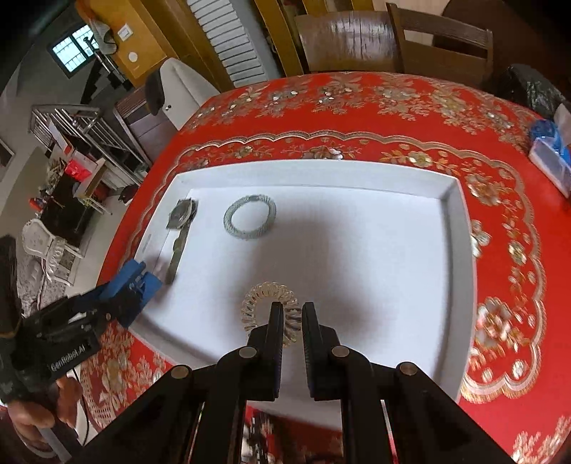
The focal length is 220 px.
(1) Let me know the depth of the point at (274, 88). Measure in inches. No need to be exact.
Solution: 15
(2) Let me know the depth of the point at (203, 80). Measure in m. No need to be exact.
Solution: 0.60
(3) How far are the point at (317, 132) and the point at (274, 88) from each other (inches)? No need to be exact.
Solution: 9
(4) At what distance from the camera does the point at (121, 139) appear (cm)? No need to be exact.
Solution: 143
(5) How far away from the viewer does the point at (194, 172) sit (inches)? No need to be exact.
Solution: 10
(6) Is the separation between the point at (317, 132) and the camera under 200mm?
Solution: No.
